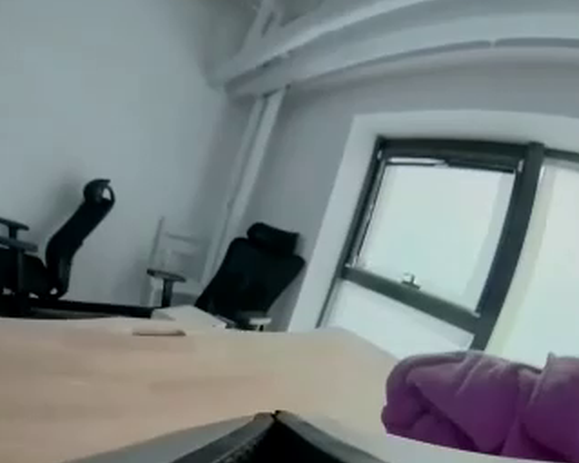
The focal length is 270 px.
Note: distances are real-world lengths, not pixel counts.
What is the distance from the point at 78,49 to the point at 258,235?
72.87 inches

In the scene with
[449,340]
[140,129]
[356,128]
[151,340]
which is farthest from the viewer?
[140,129]

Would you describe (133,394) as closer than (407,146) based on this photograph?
Yes

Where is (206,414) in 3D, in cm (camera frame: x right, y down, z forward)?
(-11.2, 24.7, 30.8)

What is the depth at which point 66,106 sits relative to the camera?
1.510 m

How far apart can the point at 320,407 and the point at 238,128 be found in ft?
7.874

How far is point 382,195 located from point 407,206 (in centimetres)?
19.9

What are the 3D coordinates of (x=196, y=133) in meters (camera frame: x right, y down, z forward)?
(-0.746, -0.826, 2.178)

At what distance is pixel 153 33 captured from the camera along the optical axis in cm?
180.7

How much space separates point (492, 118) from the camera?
1.117 m

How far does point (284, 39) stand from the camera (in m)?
1.424

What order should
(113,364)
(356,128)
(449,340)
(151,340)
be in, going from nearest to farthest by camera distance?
(113,364) → (151,340) → (449,340) → (356,128)

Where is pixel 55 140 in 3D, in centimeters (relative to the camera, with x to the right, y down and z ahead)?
(-156.0, -68.4, 149.9)

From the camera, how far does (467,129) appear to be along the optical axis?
1.315 metres

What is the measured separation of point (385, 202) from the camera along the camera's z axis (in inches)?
68.91

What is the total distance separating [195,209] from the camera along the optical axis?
2.256 m

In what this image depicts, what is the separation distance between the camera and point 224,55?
7.247ft

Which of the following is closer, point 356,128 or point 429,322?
point 429,322

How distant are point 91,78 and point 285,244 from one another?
1805mm

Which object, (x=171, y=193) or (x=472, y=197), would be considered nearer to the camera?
(x=472, y=197)

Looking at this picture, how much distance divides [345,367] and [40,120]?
225.2 centimetres

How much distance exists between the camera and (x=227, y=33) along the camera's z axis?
2.190m

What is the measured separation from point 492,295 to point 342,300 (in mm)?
908
